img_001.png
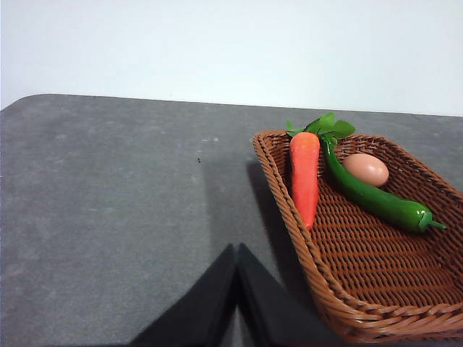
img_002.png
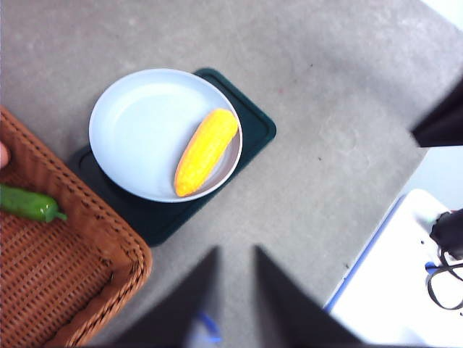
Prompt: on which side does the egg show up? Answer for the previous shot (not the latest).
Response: Right

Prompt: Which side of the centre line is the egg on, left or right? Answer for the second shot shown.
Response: Left

